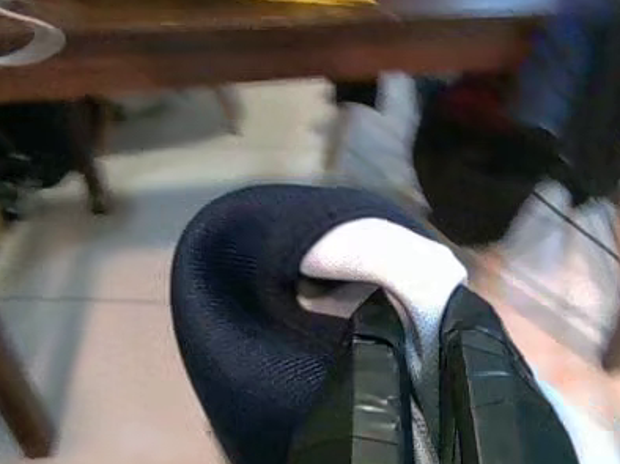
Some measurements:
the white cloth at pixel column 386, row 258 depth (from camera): 9.6 centimeters.
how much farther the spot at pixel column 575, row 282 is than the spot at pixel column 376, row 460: 106.7 centimeters.
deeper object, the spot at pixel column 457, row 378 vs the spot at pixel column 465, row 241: The spot at pixel column 465, row 241.
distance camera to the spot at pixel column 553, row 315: 108.4 centimeters.
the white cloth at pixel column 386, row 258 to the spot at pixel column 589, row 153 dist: 67.8 centimeters.
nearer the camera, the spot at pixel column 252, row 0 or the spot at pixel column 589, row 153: The spot at pixel column 252, row 0.
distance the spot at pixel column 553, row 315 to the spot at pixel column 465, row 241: 29.0 centimeters.
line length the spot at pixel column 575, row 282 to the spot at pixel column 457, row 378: 115.6 centimeters.
